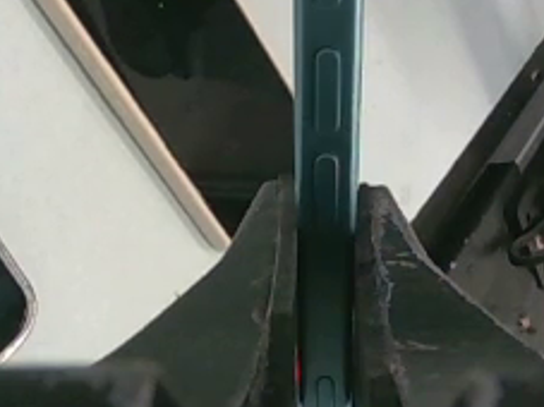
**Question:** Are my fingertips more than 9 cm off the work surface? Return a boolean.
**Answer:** True.

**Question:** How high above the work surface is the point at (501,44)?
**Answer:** It's 0.0 cm up.

